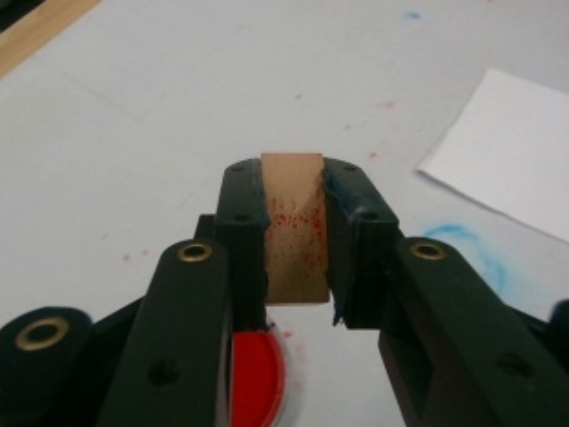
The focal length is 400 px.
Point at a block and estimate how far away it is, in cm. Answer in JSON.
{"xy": [296, 227], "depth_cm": 10.5}
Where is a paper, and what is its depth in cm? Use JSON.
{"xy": [558, 165], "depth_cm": 23.1}
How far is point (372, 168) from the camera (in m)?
0.249
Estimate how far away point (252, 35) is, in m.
0.326
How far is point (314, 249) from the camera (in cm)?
10.4
